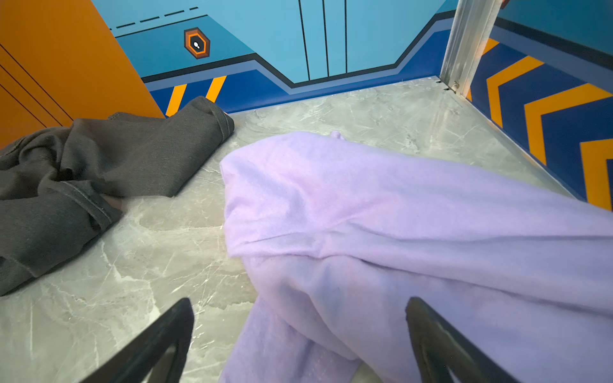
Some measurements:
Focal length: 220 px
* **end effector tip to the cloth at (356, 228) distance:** 3.1 inches.
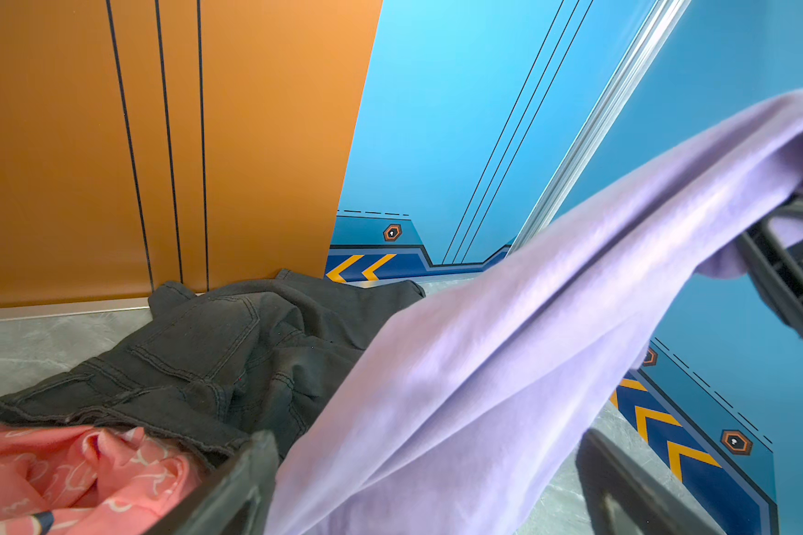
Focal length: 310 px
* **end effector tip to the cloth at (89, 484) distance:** 14.2 inches.
